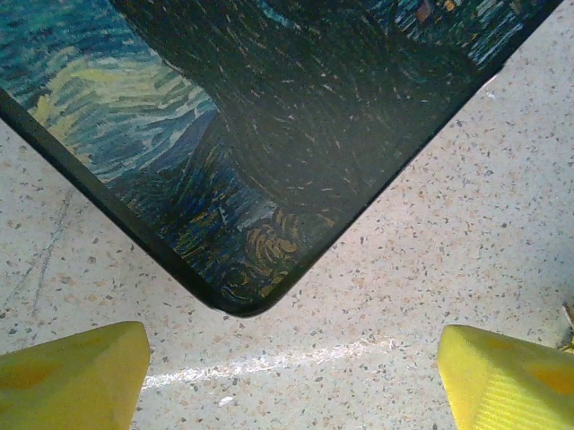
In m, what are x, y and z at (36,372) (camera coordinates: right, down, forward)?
(-0.051, 0.032, 0.071)

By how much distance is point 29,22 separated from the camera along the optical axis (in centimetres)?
8.1

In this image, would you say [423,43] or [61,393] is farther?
[423,43]

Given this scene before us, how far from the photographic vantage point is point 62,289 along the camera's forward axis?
0.527 ft

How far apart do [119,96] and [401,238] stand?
0.169 m

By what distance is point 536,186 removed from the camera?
0.769ft

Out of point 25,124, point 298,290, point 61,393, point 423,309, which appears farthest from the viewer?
point 423,309

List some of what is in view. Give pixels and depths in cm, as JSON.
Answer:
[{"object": "painted box", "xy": [296, 134], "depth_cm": 10.0}]

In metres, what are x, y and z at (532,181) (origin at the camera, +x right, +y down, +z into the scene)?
(0.166, -0.022, 0.233)

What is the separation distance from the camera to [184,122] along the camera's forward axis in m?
0.092

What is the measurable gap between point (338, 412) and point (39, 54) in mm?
214

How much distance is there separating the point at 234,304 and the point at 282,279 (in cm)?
1.5

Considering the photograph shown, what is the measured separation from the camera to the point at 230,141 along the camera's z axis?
0.095m

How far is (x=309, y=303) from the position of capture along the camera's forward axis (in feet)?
0.636

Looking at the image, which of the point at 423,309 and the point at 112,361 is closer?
the point at 112,361

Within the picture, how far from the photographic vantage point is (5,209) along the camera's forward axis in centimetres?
15.3

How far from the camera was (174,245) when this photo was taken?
92 mm
